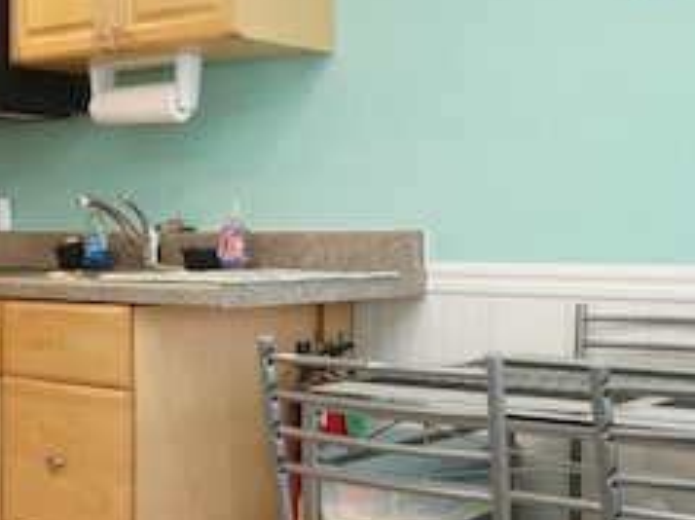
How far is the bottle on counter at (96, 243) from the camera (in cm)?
329.7
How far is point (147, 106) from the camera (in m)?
3.10
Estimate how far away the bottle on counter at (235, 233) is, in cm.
300.1
